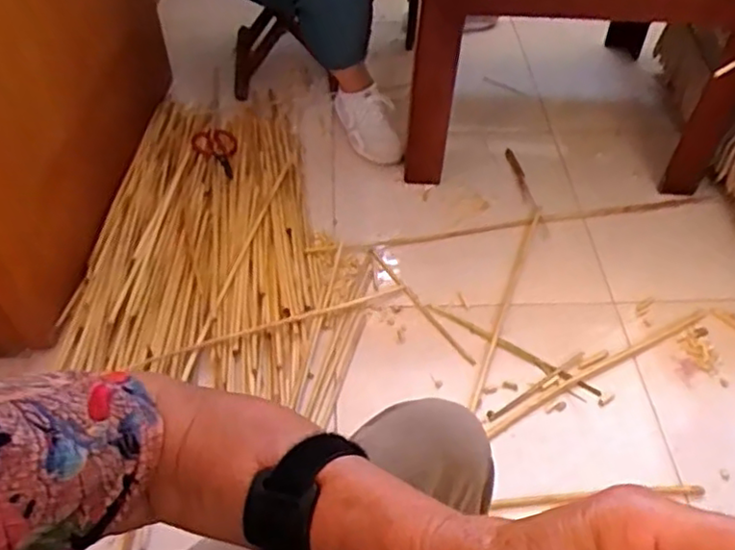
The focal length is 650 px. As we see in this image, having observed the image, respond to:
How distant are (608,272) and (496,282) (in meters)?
0.203

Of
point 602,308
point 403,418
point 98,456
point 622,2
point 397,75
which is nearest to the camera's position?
point 98,456

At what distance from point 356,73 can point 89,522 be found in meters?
1.203

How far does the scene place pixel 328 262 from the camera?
1.179 meters

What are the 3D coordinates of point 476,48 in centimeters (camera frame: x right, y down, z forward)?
(29.2, -60.6, 175.0)

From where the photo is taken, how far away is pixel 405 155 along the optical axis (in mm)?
1308

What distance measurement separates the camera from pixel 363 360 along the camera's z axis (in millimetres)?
1074

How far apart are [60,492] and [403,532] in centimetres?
14.2

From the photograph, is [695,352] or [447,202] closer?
[695,352]

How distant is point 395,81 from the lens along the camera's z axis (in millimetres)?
1552

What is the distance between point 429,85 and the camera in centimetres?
119.8

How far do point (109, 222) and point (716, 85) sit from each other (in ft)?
3.614

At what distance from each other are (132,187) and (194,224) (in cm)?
15.4

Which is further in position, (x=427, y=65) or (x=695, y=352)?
(x=427, y=65)

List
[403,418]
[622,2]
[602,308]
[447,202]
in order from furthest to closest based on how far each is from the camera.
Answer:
[447,202]
[602,308]
[622,2]
[403,418]

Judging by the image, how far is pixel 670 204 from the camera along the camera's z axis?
1.261 metres

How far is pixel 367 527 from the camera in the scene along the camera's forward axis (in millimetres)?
264

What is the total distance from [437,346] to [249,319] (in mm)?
312

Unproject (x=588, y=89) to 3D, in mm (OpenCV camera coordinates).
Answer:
(577, -484, 1711)

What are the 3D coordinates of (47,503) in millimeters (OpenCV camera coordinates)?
(-130, 93, 267)

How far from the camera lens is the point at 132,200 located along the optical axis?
1231 mm

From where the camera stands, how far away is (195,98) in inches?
67.05
